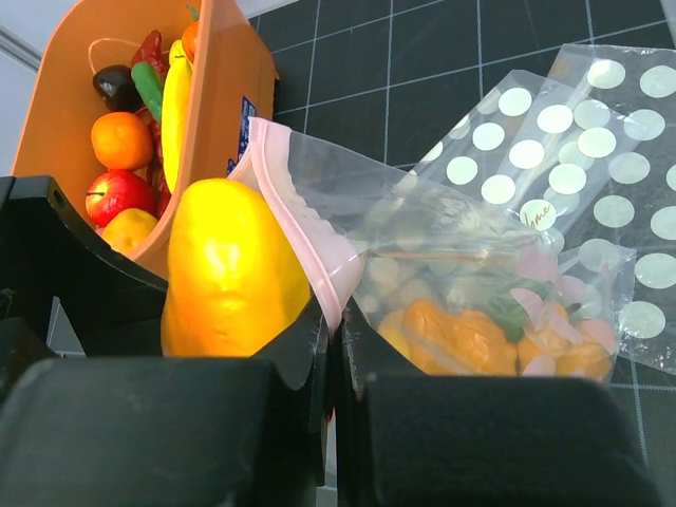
1. Of the spot at pixel [641, 436] and the spot at pixel [639, 99], which lies nearer to the camera?
The spot at pixel [641, 436]
2. Estimate the distance that separates the spot at pixel [641, 436] and the spot at pixel [492, 118].
11.6 inches
3. Is the spot at pixel [239, 339] nearer to the point the photo was taken from than the spot at pixel [492, 118]? Reply YES or NO.
YES
4. Does the gap between the lens and the spot at pixel [541, 52] exceed 7 inches? Reply YES or NO.
YES
5. Which one is closer to the lens, the spot at pixel [280, 61] or the spot at pixel [310, 352], in this image?
The spot at pixel [310, 352]
